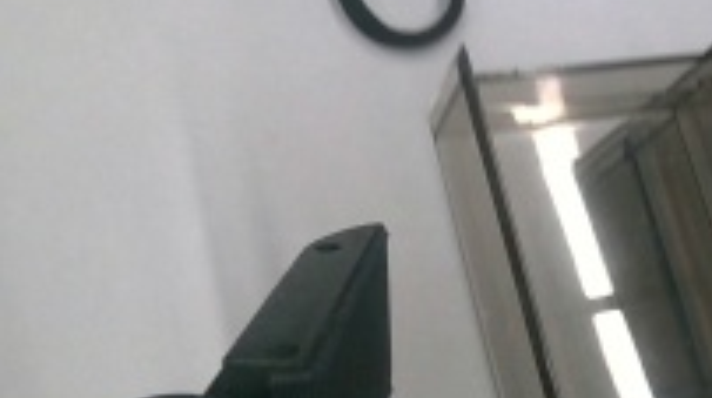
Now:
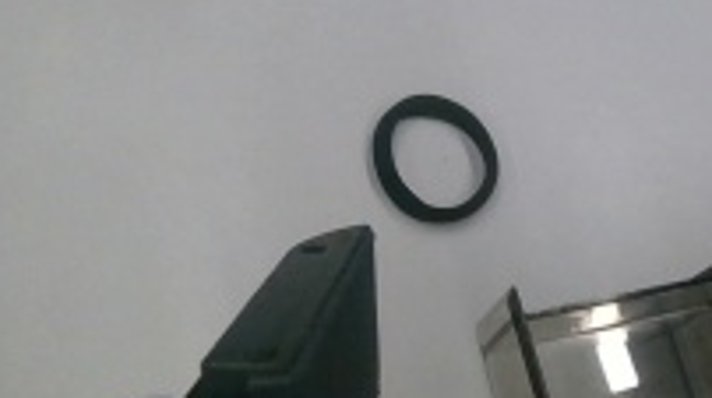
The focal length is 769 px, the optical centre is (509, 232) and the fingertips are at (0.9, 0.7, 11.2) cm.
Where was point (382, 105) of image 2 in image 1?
out of view
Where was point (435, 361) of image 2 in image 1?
[394, 185]
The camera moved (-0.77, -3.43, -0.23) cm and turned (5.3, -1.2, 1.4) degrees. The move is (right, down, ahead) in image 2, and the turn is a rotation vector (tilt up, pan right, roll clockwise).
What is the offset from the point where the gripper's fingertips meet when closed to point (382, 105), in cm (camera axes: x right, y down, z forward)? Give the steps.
In image 1: out of view, so can't triangulate
Depth ~ 27.7 cm
Right of the camera = (x - centre x) * depth / focal length = (382 - 509) * 27.7 / 769 = -4.6 cm
Down from the camera = (y - centre y) * depth / focal length = (105 - 232) * 27.7 / 769 = -4.6 cm
Offset = (right, down, depth) - fingertips = (-4.6, -4.6, 27.7) - (0.9, 0.7, 11.2) = (-5.5, -5.3, 16.5) cm
Between the fingers? no
